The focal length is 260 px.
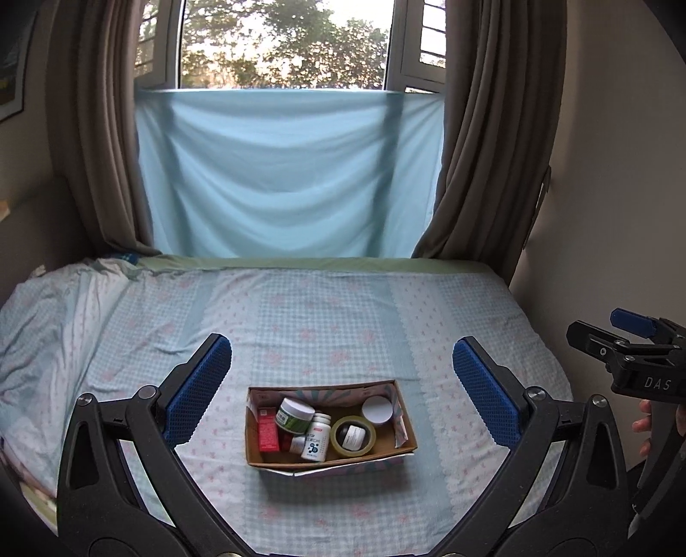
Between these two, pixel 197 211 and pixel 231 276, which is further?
pixel 197 211

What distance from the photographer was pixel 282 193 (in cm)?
104.9

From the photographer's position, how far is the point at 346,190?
42.09 inches

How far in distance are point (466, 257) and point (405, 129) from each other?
0.613 m

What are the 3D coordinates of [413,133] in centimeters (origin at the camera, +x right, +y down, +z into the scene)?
(28.5, -51.7, 94.7)

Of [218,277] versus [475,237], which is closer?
[218,277]

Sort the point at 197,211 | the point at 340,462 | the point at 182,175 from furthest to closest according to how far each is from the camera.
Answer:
the point at 197,211
the point at 182,175
the point at 340,462

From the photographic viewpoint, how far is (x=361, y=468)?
0.407 m

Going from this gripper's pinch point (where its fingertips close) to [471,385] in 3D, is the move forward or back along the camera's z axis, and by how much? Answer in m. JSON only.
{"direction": "back", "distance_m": 0.039}

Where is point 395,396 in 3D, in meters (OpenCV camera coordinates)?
(0.113, 0.287, 0.503)

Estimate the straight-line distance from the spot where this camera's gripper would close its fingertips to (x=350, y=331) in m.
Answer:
0.628

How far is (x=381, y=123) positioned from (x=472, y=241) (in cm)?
62.0

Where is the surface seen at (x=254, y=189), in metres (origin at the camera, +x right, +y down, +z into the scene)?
(-0.366, -0.301, 1.022)

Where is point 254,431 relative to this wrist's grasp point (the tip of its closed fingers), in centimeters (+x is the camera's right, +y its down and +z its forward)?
(-17.8, 30.5, 29.9)

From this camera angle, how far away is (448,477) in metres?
0.400

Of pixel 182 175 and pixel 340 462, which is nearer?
pixel 340 462

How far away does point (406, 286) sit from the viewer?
0.901 m

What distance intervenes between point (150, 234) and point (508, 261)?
1669 millimetres

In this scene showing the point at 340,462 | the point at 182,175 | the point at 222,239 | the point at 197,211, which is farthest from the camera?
the point at 222,239

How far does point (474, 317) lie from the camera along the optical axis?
0.797 m

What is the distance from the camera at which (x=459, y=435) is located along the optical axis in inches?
19.16

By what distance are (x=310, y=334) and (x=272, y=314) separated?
0.138 meters

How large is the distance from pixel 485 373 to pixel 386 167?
1047 mm

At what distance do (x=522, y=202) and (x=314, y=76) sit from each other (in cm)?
97.8

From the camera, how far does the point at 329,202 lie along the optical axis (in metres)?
1.095

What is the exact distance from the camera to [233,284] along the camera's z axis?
0.838 meters

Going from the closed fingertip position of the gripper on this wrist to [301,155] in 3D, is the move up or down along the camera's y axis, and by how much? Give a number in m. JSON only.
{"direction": "up", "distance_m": 0.452}
